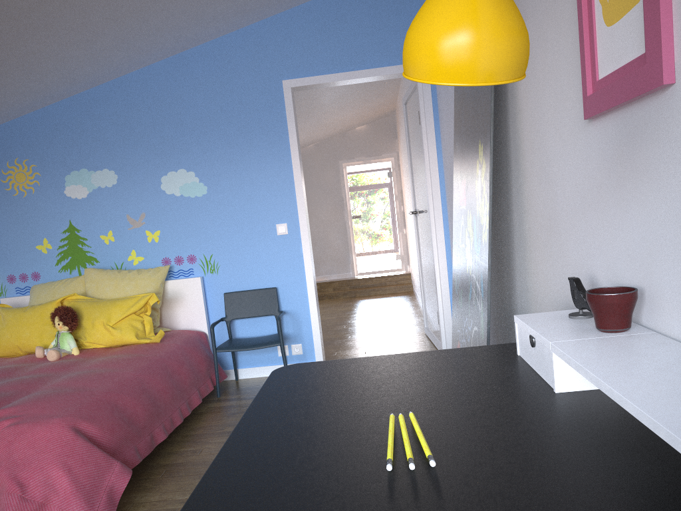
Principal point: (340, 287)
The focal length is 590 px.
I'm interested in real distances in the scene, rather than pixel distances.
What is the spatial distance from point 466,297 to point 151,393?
1.74 m

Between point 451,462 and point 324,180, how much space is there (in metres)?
10.1

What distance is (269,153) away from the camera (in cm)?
425

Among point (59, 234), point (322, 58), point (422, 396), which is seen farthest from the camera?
point (59, 234)

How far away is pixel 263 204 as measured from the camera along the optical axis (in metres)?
4.30

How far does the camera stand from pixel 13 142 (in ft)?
14.3

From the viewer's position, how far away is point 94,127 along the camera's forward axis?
169 inches

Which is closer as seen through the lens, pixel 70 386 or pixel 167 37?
pixel 70 386

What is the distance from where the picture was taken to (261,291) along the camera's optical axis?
433 cm

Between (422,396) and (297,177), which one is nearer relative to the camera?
(422,396)

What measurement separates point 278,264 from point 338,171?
662 cm

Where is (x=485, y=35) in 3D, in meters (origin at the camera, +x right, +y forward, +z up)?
(0.15, 0.61, 0.26)

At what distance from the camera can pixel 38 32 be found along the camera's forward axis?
10.5 feet

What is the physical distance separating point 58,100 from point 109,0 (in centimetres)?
141

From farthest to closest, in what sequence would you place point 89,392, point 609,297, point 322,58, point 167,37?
point 322,58 → point 167,37 → point 89,392 → point 609,297

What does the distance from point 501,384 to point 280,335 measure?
2.88 m

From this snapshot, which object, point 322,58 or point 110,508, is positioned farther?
point 322,58

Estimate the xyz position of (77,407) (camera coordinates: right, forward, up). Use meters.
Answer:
(-1.16, 2.60, -0.53)

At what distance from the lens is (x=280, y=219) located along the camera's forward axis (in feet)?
14.1

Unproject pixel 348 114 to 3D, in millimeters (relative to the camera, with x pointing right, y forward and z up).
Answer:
(127, 8964, 2634)

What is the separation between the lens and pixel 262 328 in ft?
14.5

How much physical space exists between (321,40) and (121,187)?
180 cm

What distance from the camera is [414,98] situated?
4474 mm
